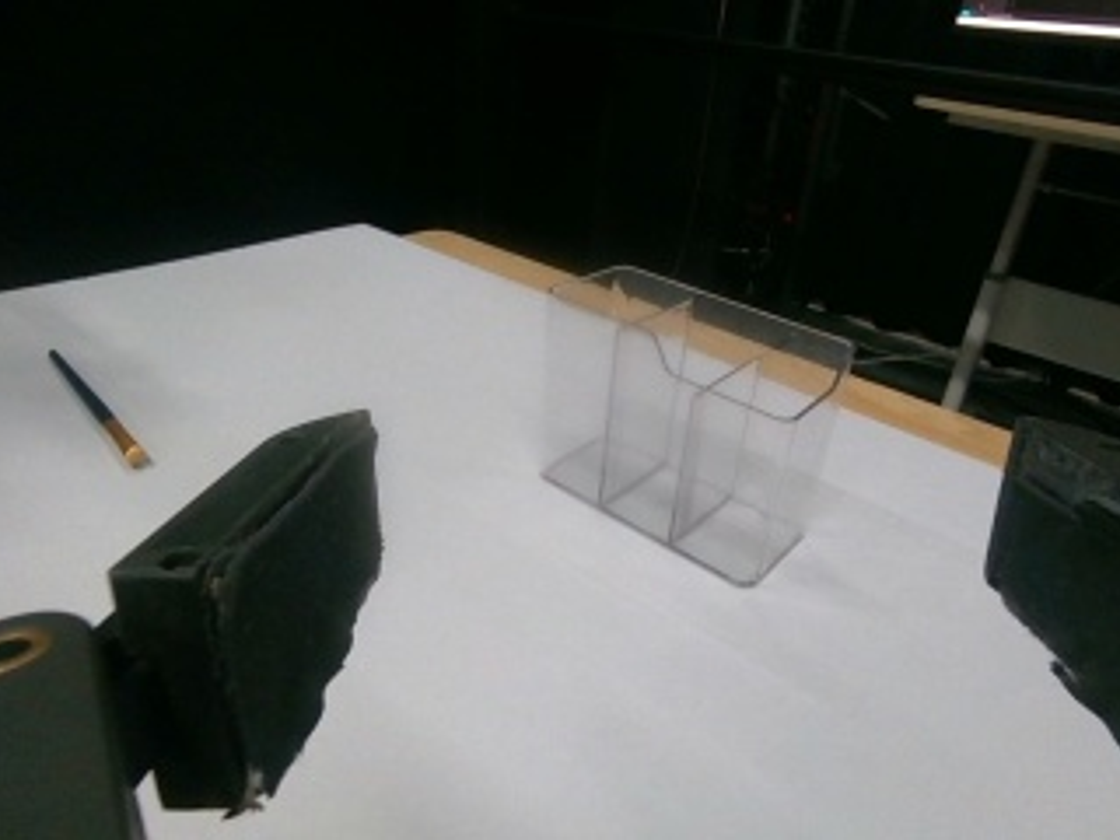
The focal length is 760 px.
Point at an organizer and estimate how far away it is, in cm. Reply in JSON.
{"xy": [747, 411], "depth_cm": 29.9}
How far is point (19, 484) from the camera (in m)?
0.351
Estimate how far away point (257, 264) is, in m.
0.623
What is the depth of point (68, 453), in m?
0.376
